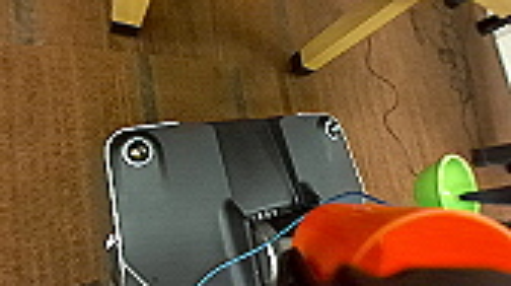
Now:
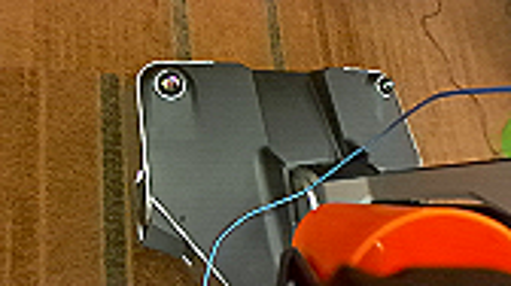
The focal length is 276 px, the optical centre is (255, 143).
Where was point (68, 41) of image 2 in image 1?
[27, 119]
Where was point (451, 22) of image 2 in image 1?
[393, 58]
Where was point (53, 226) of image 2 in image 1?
out of view
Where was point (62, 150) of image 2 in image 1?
[26, 237]
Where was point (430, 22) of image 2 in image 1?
[375, 60]
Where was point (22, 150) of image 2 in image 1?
out of view
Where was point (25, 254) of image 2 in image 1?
out of view
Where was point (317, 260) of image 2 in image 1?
on the gripper
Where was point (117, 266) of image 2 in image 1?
out of view
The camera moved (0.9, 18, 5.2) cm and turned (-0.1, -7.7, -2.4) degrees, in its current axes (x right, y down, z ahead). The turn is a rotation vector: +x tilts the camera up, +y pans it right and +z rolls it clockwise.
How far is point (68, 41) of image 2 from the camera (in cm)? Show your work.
In image 1: (27, 119)
Lens distortion: small
With the camera's turn undone = (27, 119) rotated by (0.1, 7.7, 2.4) degrees = (84, 113)
Parallax in y = 113 − 41 = 72 px
Pixels from centre = 113 − 143 = -30 px
Depth = (focal length × move down − pixels from centre × move ahead) / parallax = (276 × 18 − (-30) × 5.2) / 72 = (4968 − (-156)) / 72 = 5124 / 72 = 71.2 cm
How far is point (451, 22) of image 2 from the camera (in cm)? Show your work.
In image 1: (393, 58)
Lens distortion: small
With the camera's turn undone = (393, 58) rotated by (0.1, 7.7, 2.4) degrees = (447, 58)
Parallax in y = 58 − 22 = 36 px
Pixels from centre = 58 − 143 = -85 px
Depth = (focal length × move down − pixels from centre × move ahead) / parallax = (276 × 18 − (-85) × 5.2) / 36 = (4968 − (-442)) / 36 = 5410 / 36 = 150.3 cm
